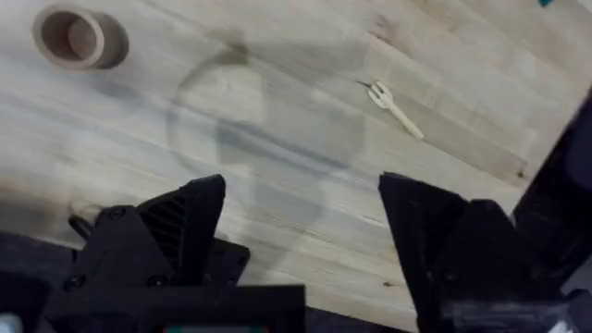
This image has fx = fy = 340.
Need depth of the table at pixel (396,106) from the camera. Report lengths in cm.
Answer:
46.4
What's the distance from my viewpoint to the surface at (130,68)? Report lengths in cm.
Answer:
37.9
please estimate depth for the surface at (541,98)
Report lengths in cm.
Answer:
52.5
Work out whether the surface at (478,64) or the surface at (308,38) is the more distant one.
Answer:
surface at (478,64)
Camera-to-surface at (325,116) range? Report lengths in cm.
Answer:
44.9
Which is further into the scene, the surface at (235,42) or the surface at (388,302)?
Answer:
surface at (388,302)
